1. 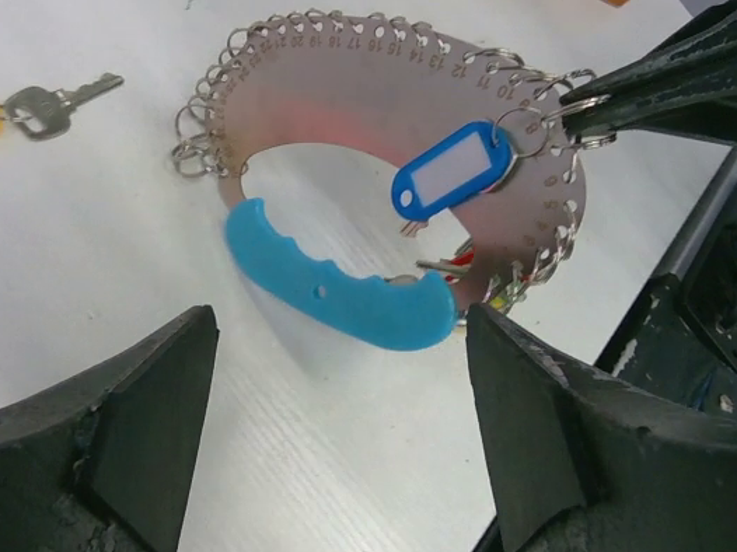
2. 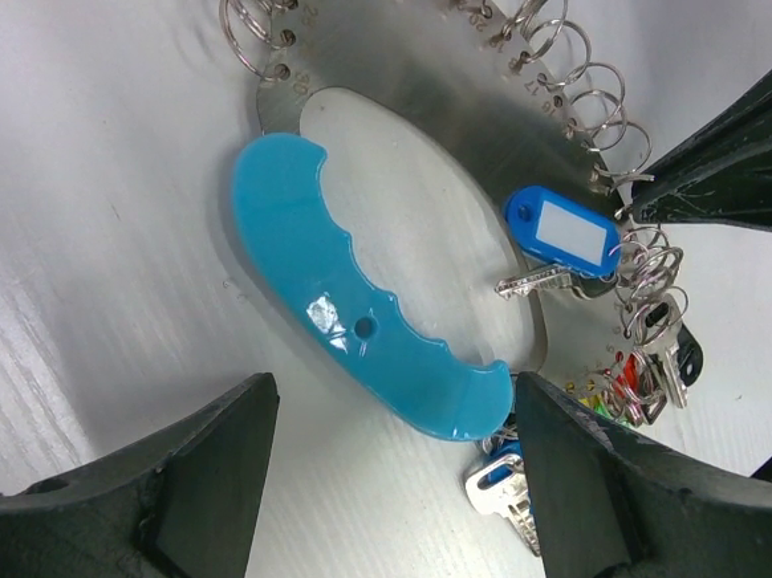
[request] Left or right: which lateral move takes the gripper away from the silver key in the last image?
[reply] left
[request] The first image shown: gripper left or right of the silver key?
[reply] right
